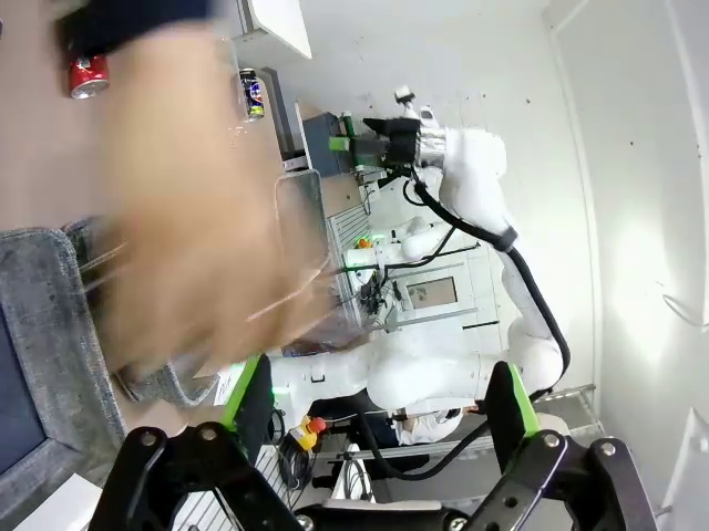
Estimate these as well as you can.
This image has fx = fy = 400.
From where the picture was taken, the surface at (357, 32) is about 276 centimetres away.
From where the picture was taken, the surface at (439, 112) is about 280 centimetres away.
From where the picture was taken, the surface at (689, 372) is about 156 centimetres away.
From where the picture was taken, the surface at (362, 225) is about 254 centimetres away.
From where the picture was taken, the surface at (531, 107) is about 260 centimetres away.
